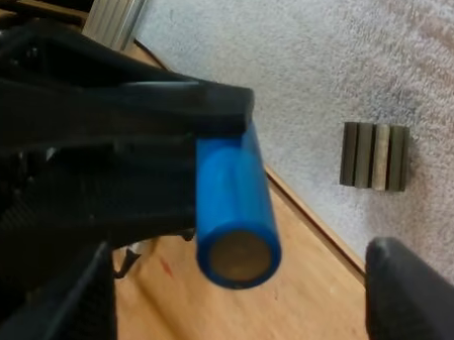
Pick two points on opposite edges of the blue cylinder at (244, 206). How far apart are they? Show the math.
Real size ~ 1.7 cm
Opposite edges: (197, 216), (270, 202)
Size in pixels = sqrt((270 - 197)**2 + (216 - 202)**2) = 74 px
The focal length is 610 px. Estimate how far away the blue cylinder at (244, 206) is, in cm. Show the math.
Depth = focal length * real size / size in pixels = 610 * 1.7 / 74 = 14.0 cm
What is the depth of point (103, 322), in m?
0.102
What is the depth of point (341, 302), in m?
0.420
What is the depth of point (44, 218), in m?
0.172
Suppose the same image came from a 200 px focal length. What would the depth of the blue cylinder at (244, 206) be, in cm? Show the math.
Depth = focal length * real size / size in pixels = 200 * 1.7 / 74 = 4.6 cm
